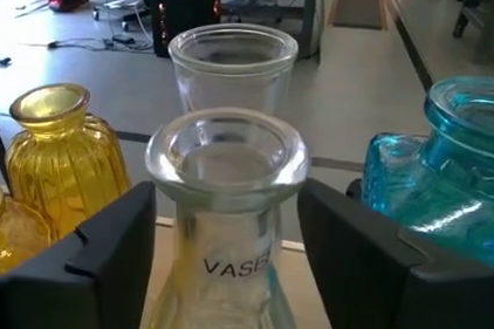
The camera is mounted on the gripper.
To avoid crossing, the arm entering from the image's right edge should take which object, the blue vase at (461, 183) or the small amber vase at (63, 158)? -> The blue vase
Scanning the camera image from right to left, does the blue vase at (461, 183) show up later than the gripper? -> No
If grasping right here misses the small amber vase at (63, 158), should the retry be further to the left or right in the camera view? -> Left
